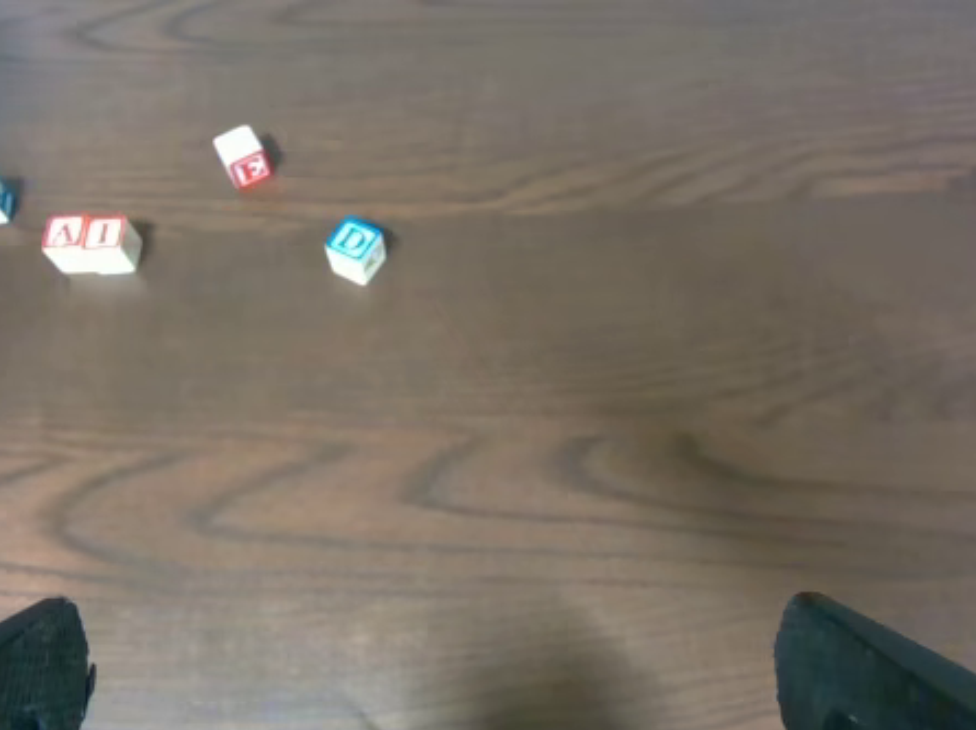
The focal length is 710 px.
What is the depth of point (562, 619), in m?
0.407
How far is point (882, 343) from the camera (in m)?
0.462
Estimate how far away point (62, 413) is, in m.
0.490
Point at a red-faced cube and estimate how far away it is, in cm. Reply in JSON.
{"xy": [244, 161], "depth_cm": 54.1}
